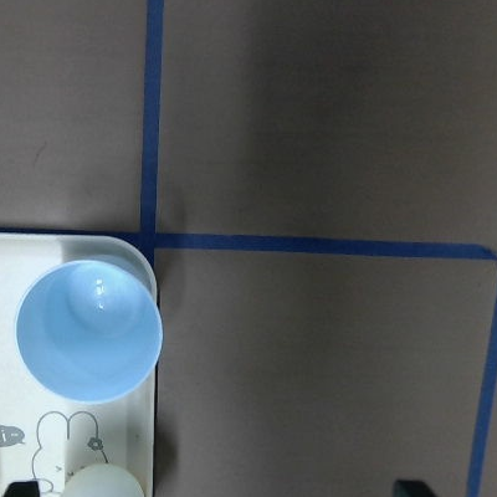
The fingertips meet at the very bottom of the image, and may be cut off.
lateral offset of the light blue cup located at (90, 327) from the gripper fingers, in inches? 2.6 in left
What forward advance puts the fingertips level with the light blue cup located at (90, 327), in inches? 7.8 in
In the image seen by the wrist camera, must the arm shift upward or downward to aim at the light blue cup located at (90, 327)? Up
